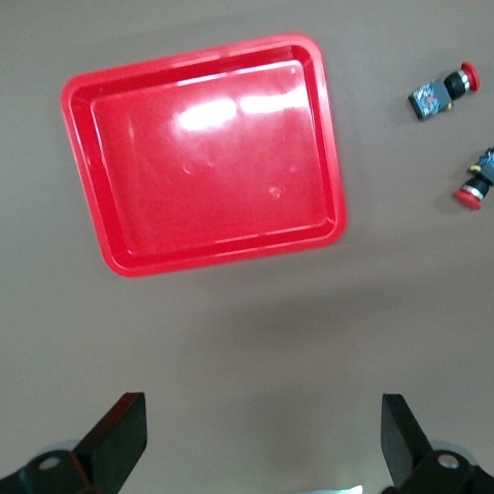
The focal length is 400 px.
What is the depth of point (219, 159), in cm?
53.0
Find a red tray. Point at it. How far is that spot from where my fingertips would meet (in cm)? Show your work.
Where the fingertips would meet: pixel (265, 402), depth ≈ 16.4 cm
Red tray: pixel (206, 166), depth ≈ 53.2 cm
Ahead = object depth − fingertip depth = 53.2 − 16.4 = 36.8 cm
Right of the fingertips ≈ -10.2 cm
Down from the fingertips ≈ -17.6 cm
Total distance = √(ahead² + right² + down²) = √(36.8² + (-10.2)² + (-17.6)²) = 42.0 cm
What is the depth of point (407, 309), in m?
0.571
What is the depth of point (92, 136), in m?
0.522
